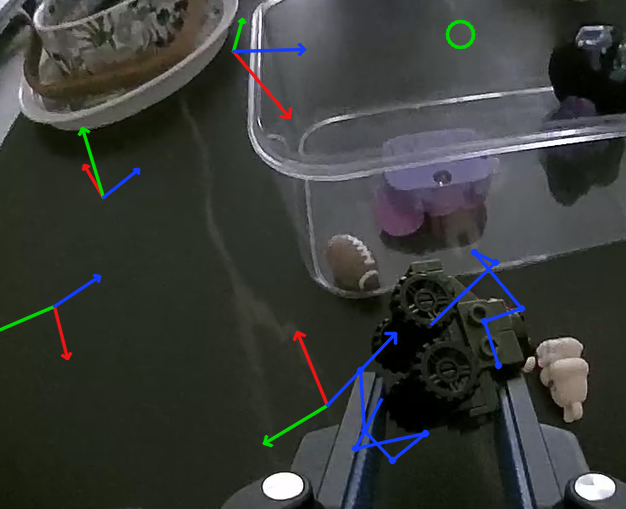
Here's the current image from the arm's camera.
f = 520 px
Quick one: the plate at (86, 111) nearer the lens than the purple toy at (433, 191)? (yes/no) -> No
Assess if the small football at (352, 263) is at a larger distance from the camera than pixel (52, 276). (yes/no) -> No
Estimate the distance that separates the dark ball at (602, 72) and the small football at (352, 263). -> About 17.6 centimeters
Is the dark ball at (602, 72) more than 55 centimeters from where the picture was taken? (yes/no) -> No
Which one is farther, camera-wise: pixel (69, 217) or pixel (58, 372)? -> Pixel (69, 217)
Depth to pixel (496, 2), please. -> About 26.7 centimeters
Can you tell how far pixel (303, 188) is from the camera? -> About 29.6 centimeters
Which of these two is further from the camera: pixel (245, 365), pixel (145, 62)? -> Pixel (145, 62)
